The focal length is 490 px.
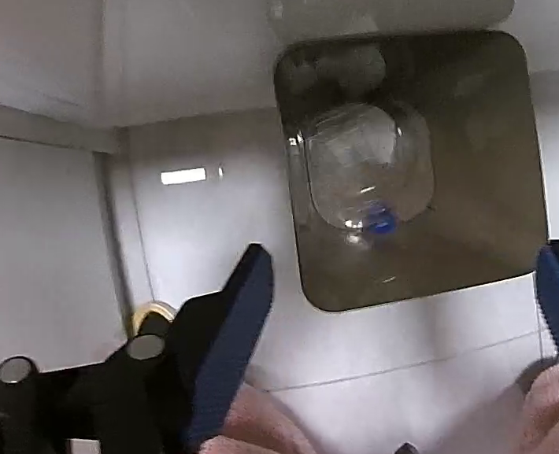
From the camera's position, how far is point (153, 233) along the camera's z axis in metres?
0.710

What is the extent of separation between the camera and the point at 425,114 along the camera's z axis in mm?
337

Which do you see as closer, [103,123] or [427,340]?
[103,123]

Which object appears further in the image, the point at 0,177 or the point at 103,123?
the point at 103,123

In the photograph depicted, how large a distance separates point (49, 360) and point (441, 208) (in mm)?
406

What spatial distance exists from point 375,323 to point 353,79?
18.22 inches

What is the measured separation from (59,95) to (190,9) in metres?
0.222

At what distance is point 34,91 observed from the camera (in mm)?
375

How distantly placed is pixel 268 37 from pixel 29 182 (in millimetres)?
300

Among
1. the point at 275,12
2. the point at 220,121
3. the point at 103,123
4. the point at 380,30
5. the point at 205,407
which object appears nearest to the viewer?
the point at 205,407

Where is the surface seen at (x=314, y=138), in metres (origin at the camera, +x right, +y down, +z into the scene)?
(0.024, -0.062, 0.337)

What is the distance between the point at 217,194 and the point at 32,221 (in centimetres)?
30.1

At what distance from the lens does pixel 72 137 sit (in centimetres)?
54.9

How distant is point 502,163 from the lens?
33.8 centimetres

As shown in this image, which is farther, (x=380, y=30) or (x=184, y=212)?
(x=184, y=212)

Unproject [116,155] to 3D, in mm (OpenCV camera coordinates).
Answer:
(-249, -96, 701)

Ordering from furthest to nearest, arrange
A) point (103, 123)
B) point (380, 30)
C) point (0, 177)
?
point (103, 123), point (0, 177), point (380, 30)

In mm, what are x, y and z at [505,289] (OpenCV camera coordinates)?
(344, 108, 694)

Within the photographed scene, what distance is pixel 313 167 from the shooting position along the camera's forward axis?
0.340 meters

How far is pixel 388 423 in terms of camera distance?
728mm

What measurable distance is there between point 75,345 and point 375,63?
439 mm

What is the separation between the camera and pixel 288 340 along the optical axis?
71.9 centimetres

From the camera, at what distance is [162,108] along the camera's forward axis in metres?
0.548
